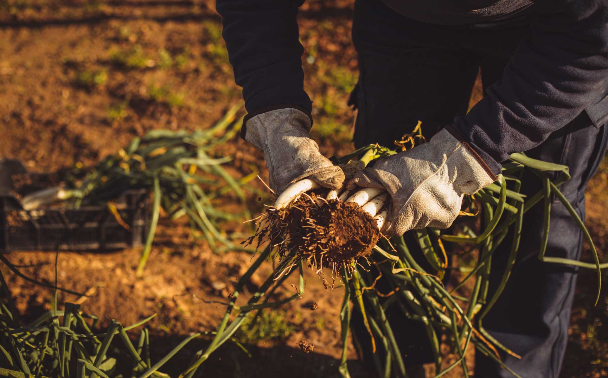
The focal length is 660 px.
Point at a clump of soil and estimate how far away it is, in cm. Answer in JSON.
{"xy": [321, 232], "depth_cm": 95.3}
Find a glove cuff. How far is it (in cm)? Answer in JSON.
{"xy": [270, 110], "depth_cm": 108.3}
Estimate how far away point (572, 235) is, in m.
1.196
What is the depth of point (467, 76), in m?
1.232
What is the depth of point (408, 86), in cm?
120.7
